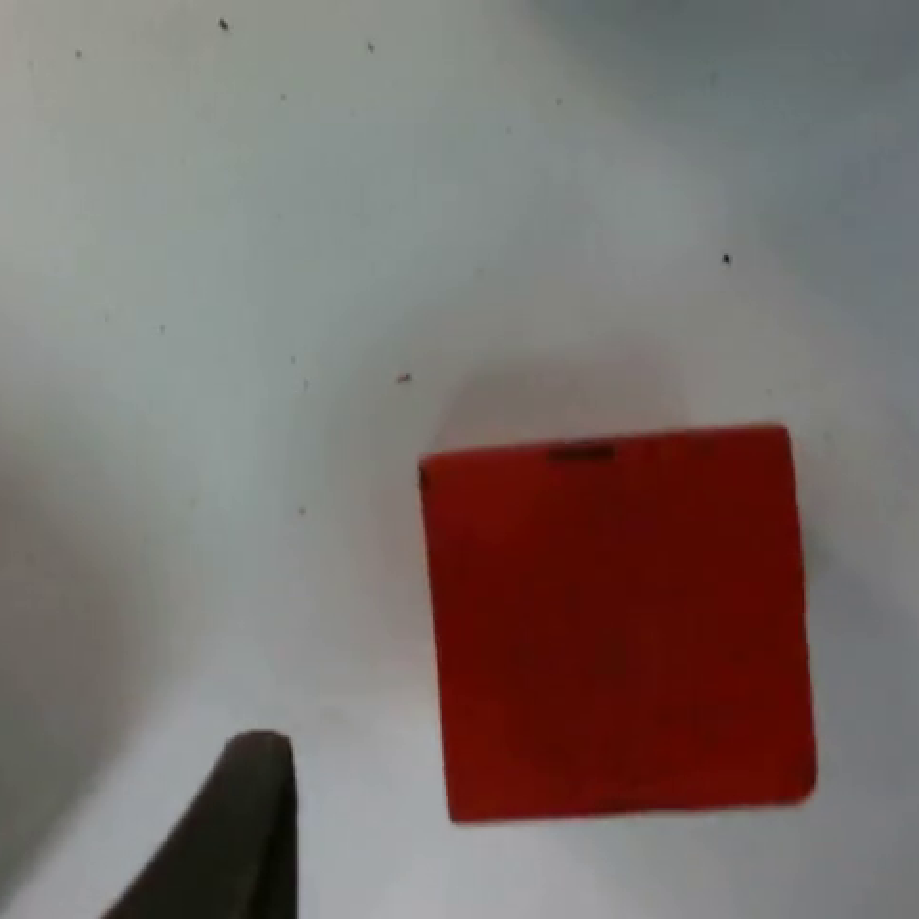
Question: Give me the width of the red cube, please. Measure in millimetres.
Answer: approx. 50 millimeters

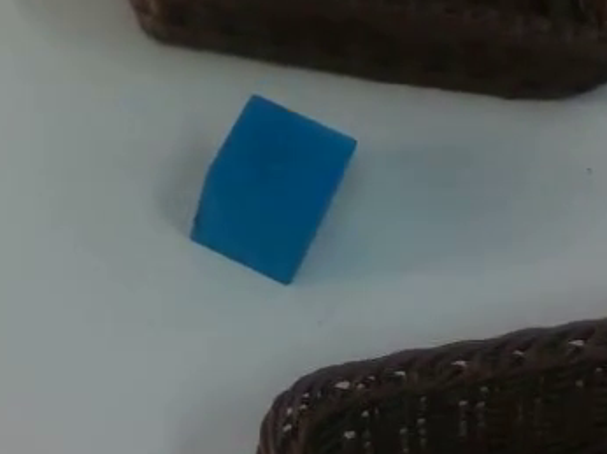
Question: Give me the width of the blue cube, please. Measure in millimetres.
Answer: approx. 49 millimeters

